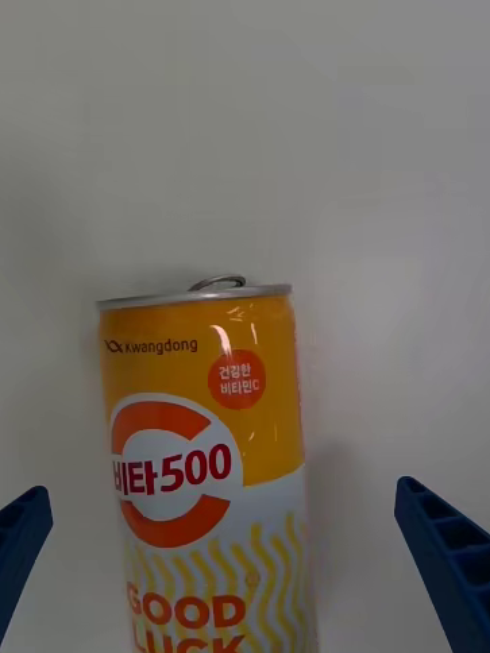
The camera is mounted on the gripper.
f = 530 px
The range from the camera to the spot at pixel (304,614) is 13 cm.
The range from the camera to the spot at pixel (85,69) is 17 cm.
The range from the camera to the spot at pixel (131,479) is 13 cm.
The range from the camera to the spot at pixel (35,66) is 17 cm.
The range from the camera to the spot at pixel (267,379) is 13 cm.
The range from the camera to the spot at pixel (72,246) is 17 cm.
